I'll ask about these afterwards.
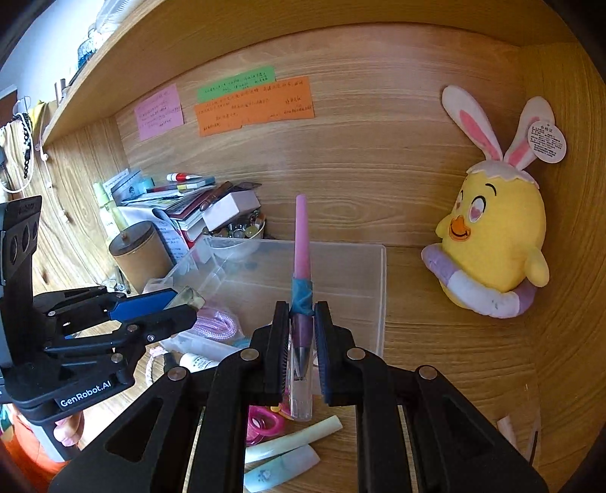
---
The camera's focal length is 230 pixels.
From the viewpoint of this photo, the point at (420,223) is 0.336 m away.
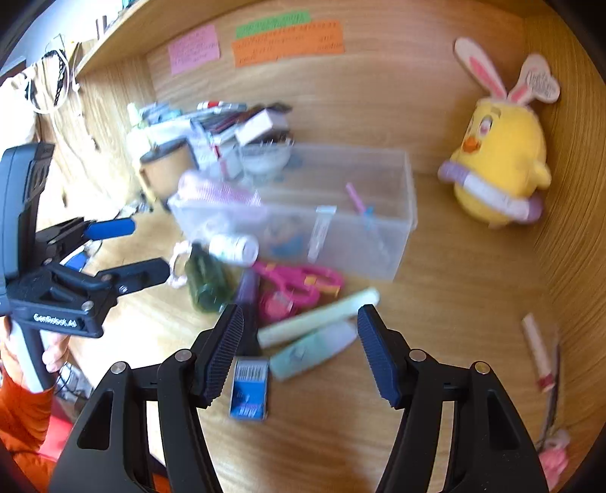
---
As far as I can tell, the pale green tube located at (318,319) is 0.187 m from the camera.
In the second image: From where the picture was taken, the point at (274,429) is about 0.136 m away.
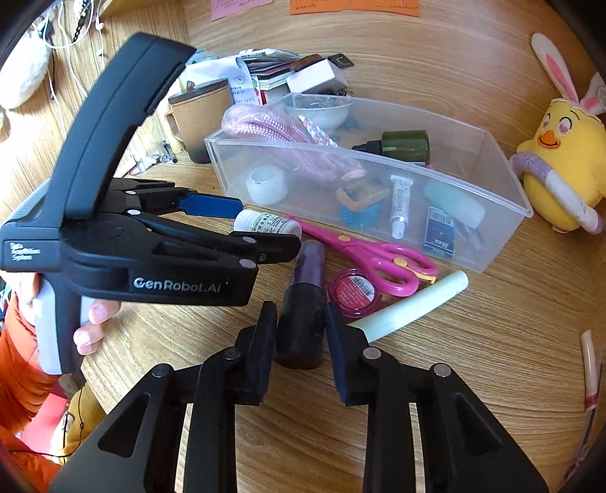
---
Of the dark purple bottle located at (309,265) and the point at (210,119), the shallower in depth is the dark purple bottle located at (309,265).
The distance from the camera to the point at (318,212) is 0.194 m.
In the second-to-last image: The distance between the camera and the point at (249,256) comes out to 0.230 m.
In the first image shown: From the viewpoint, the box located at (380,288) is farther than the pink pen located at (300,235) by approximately 0.061 m.
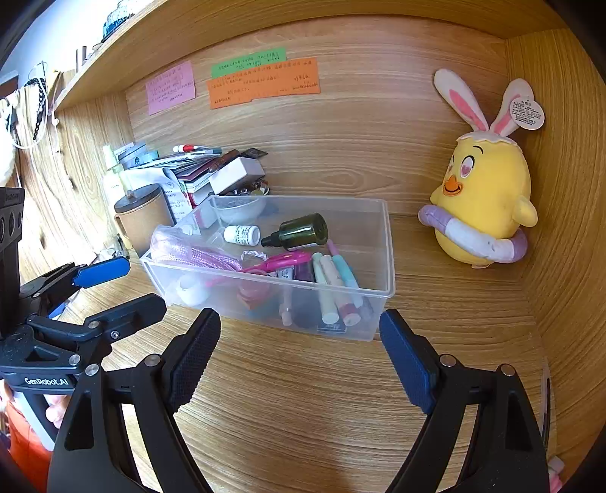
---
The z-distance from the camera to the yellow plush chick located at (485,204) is 0.192 m.
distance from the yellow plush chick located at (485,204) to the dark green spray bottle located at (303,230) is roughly 0.224 m
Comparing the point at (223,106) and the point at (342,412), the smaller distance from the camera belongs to the point at (342,412).
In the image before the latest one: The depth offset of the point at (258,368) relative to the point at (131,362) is -0.058 m.
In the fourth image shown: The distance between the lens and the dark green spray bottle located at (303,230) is 0.294 m.
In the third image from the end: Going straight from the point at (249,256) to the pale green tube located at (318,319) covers 0.093 m.
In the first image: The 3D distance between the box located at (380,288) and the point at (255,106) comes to 0.309 m.
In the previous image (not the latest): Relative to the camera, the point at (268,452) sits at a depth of 0.094 m.
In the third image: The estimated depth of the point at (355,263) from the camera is 0.172 m.
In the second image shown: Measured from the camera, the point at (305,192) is 0.353 m away.
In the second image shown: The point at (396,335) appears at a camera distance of 0.085 m.
